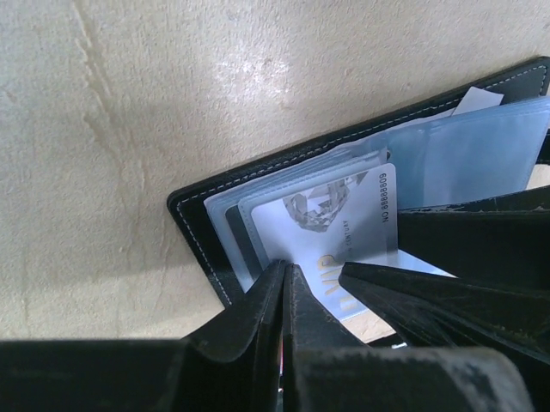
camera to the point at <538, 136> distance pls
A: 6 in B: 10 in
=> A
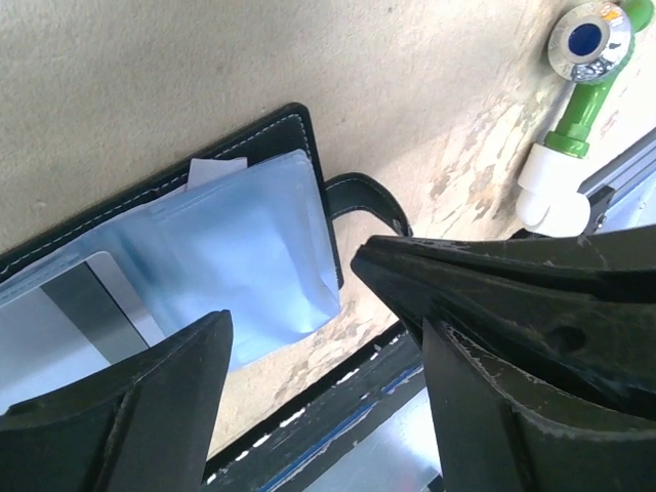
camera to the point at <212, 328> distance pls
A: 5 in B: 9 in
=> A
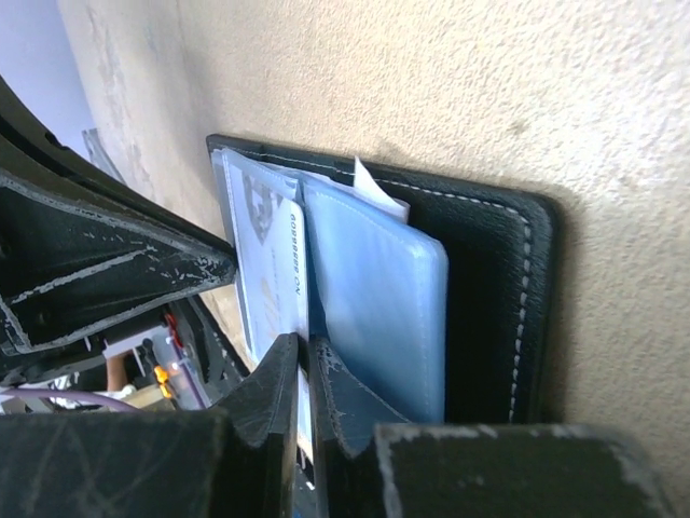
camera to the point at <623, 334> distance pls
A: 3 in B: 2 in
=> A
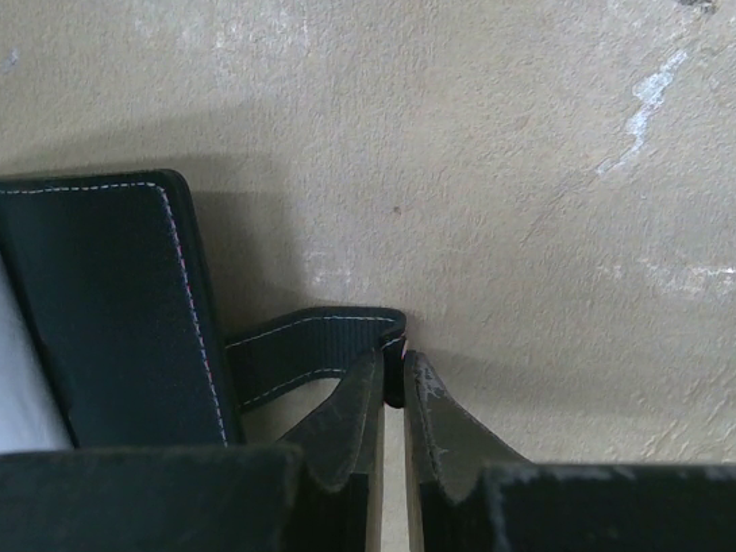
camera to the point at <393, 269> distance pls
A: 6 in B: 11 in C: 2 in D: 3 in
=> A
